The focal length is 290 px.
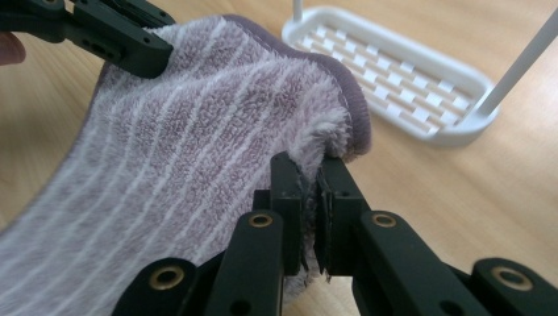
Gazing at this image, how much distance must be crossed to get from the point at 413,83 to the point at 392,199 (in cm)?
9.6

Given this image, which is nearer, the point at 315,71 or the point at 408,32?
the point at 315,71

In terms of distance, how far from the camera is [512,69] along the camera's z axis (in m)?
0.152

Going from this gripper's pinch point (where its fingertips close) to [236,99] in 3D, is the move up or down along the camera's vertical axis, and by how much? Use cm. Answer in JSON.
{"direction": "up", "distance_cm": 3.1}

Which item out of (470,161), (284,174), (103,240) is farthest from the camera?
(470,161)

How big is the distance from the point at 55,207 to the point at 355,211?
0.186m

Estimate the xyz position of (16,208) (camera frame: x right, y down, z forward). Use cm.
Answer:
(-17.3, 3.4, 18.8)

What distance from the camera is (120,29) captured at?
0.139 meters

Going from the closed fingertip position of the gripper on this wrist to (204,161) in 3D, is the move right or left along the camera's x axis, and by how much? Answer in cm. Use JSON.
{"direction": "left", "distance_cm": 4.3}

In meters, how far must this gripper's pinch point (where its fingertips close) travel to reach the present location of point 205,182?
0.046

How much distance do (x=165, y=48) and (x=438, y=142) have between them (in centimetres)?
16.9

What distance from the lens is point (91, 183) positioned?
172 mm

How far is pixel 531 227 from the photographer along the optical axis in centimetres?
15.5

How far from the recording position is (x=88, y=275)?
14.4 centimetres

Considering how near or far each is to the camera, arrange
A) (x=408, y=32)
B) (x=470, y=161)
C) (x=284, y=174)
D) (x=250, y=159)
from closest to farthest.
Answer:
(x=284, y=174), (x=250, y=159), (x=470, y=161), (x=408, y=32)

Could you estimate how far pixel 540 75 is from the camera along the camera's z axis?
0.683 feet

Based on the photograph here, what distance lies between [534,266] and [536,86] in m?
0.133

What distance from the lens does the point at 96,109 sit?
174 mm

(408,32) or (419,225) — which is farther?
(408,32)

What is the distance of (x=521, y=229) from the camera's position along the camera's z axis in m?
0.155

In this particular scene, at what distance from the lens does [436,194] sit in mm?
169

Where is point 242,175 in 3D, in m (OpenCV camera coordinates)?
(-0.014, 0.007, 0.114)

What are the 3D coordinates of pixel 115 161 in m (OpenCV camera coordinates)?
(-0.097, 0.002, 0.169)

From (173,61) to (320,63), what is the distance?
8.3 centimetres

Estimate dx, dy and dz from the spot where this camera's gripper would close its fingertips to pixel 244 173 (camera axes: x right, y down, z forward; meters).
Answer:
(-0.022, 0.000, 0.002)

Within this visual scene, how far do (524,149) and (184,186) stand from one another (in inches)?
8.09
